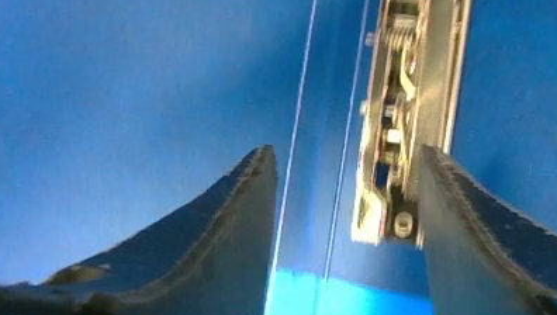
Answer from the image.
> 13 centimeters — is the spot at pixel (360, 0) closer than that to the camera?
no
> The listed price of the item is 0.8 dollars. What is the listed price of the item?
The listed price of the item is 0.8 dollars.
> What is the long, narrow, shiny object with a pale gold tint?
It appears to be a metal mechanism with several small parts set along its length.
> Tell me the distance from the viewpoint to the metal clip seen at (412, 87).
20.1 centimeters
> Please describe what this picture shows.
The picture shows two dark gripper fingers above a blue surface marked with two thin pale lines, with a shiny metallic object lying on it.
> Is the spot at pixel (556, 270) nearer to the point the photo was taken from than the spot at pixel (165, 144)?
yes
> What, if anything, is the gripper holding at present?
Nothing appears to be held.
